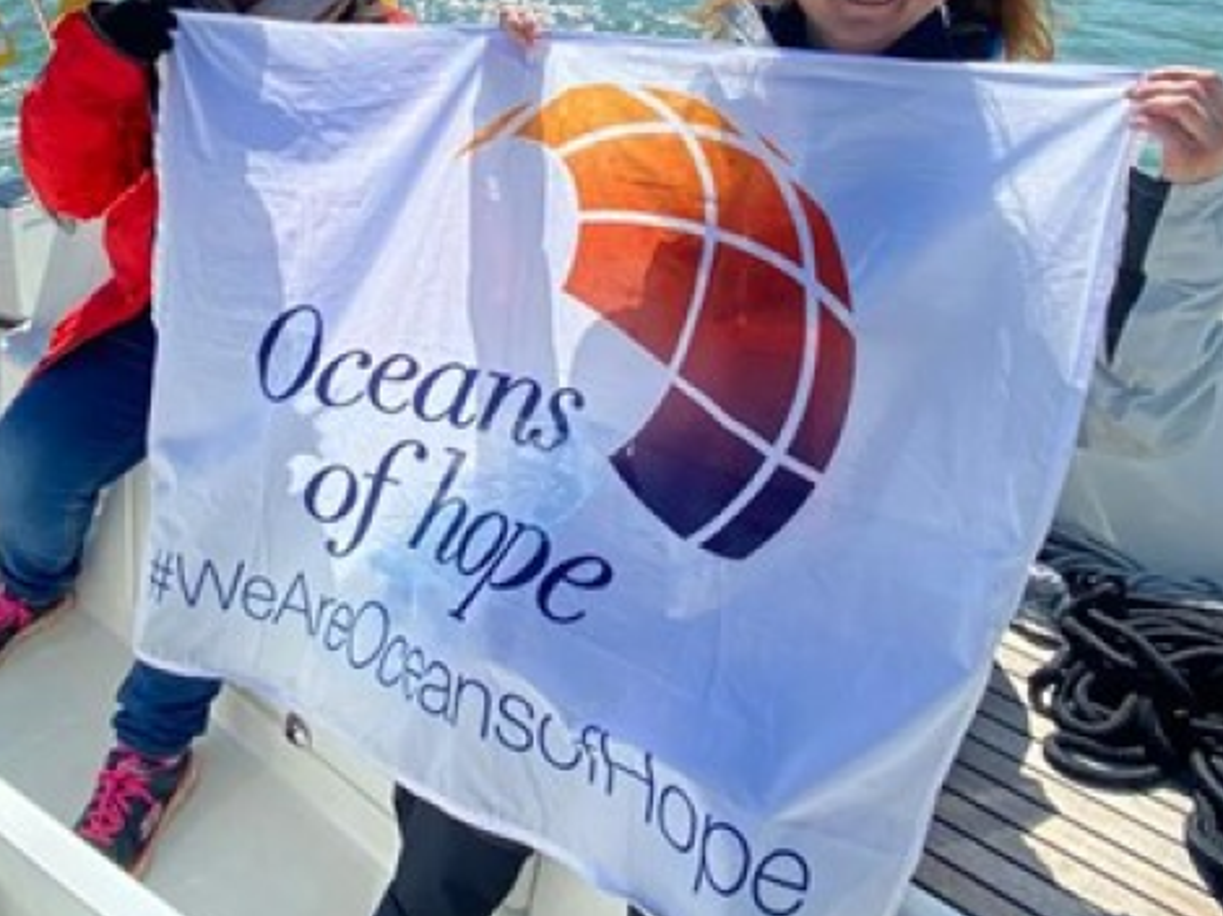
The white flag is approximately 0.89 m in width.
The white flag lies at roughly 1.48 m from the camera.
